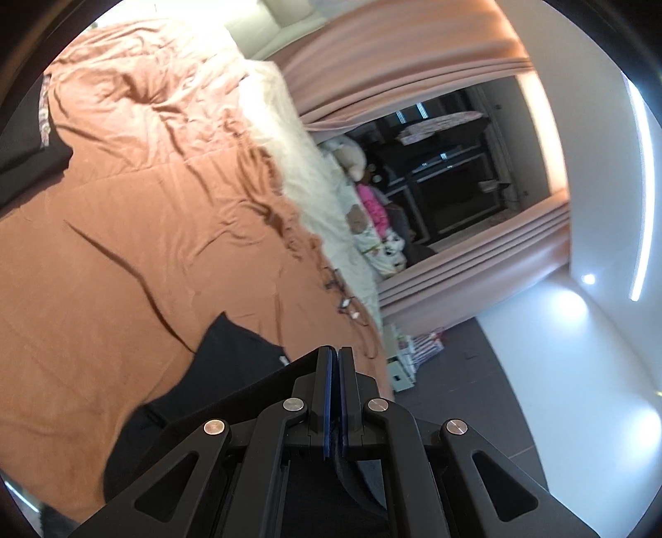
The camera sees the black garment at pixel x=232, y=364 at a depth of 38 centimeters.
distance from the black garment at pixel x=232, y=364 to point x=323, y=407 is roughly 35 centimeters
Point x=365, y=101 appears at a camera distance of 112 centimeters.
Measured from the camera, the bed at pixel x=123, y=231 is 27 centimeters away.
